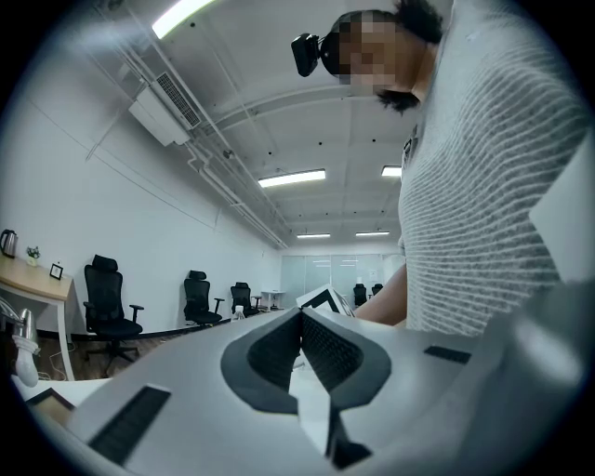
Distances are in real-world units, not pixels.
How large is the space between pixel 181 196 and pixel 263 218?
2243 millimetres

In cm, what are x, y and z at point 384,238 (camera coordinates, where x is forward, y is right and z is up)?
(443.6, 302.9, -2.2)

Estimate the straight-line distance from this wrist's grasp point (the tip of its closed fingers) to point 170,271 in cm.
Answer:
274.8

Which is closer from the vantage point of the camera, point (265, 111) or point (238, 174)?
point (265, 111)

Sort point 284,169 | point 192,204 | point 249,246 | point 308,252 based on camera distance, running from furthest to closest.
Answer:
point 308,252, point 249,246, point 284,169, point 192,204

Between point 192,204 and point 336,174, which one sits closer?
point 192,204

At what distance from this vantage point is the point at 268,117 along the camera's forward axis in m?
1.807

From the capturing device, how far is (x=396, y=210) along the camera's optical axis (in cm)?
377.1

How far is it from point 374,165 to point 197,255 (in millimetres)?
3962

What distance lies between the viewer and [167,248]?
5.942 feet

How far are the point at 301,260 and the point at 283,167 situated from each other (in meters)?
3.128

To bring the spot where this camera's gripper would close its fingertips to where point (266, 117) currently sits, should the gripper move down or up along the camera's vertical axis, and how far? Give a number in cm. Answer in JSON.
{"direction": "up", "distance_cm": 196.5}

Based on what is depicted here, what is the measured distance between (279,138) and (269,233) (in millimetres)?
2824

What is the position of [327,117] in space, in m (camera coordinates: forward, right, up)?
(1.781, 0.477, 1.888)

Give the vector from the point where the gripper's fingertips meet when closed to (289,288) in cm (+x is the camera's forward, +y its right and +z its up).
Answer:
(436.2, -26.1, -162.6)

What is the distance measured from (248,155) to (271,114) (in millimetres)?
951

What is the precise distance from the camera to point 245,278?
361.0cm

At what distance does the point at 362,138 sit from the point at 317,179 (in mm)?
1265

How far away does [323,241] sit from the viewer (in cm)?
500.5

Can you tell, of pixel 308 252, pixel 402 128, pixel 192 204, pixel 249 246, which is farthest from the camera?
pixel 308 252

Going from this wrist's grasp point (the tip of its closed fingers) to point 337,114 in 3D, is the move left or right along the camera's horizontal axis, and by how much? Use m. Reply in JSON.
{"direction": "right", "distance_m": 0.607}

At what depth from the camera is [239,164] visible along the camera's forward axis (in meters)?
2.600

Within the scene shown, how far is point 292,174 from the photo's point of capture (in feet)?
8.164

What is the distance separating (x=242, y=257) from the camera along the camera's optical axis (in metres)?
3.544

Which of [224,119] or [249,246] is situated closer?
[224,119]

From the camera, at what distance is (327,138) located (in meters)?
2.136

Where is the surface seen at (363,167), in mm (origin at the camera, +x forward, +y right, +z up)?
(2618, 1380, 1474)
